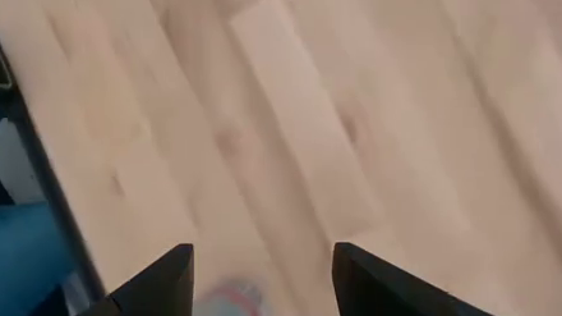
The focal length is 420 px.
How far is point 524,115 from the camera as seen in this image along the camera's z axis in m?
0.29

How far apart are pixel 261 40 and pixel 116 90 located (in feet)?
0.42

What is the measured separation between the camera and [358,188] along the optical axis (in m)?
0.31

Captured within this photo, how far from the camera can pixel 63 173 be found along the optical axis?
1.134ft

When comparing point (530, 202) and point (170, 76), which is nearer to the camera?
point (530, 202)

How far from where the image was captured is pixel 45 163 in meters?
0.35

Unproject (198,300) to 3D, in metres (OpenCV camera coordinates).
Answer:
(-0.067, 0.115, 0.323)

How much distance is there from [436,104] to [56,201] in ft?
1.04

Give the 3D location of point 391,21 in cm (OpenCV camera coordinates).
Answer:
(7.5, -9.4, 30.5)

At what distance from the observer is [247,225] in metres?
0.32

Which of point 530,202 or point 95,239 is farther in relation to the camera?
point 95,239

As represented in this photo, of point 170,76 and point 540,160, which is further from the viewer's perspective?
point 170,76

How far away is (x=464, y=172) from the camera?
0.973ft

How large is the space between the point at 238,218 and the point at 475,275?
0.560 ft

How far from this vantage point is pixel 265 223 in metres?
0.32

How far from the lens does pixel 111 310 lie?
6.3 cm

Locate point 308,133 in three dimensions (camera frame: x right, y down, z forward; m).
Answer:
(0.019, -0.017, 0.313)

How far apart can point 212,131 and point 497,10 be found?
210 millimetres

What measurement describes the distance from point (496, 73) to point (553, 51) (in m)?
0.03

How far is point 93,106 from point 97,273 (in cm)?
14.5

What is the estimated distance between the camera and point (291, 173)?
314mm
